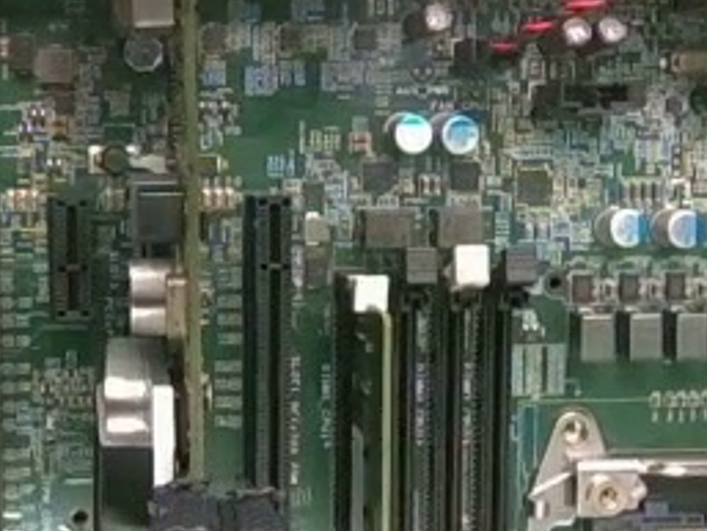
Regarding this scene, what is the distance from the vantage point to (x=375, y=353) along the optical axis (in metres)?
0.217

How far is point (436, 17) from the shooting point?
0.728ft

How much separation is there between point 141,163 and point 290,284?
0.040 m

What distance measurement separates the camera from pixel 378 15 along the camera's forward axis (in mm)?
230

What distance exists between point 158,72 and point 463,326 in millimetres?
83

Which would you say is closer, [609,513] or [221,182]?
[221,182]

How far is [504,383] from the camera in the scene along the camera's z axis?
241 mm

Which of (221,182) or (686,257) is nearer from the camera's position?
(221,182)

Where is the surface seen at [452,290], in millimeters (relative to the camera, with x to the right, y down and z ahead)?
(19, 5, 228)

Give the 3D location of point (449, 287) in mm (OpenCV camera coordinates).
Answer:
(19, 4, 229)

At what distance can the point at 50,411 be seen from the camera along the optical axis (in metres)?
0.225

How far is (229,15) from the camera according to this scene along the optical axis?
224 millimetres

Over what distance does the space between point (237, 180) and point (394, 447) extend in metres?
0.065

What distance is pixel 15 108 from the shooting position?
0.216m

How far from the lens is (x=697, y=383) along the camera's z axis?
25.5cm

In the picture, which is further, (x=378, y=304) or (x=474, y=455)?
(x=474, y=455)

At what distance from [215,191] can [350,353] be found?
0.043 metres

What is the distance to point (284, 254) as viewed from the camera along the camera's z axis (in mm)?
225

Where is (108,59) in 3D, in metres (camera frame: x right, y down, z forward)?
(-0.051, -0.043, 0.219)

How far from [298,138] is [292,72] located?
1.4 centimetres

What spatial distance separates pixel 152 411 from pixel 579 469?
0.120 m
